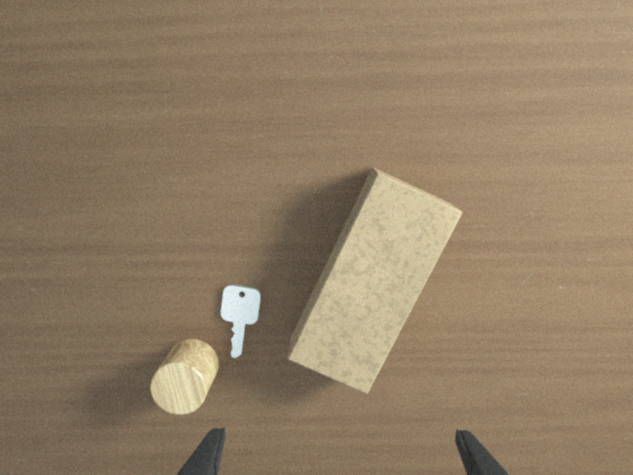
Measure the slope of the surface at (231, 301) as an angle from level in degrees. 0
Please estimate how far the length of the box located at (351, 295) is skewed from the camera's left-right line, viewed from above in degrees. 65
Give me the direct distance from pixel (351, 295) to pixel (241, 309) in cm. 7.4
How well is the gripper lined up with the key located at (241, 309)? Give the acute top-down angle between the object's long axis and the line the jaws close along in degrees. 82
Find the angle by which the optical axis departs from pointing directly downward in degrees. 12
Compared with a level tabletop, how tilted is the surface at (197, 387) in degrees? 0
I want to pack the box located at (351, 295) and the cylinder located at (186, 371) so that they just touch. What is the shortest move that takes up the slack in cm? 4.8
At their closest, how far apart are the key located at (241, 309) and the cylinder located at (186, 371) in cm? 0.9
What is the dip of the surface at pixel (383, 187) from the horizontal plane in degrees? 0
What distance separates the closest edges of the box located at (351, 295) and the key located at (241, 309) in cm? 2.3
